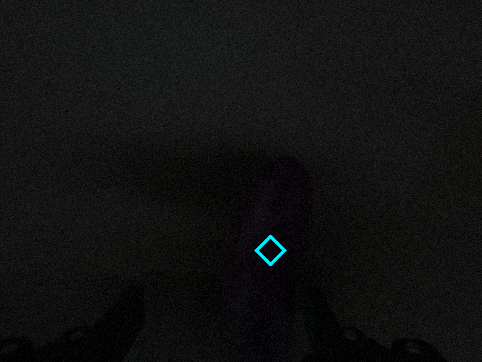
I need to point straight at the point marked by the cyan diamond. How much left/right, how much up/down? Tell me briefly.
Shift it 0.9 inches right and 1.5 inches up.
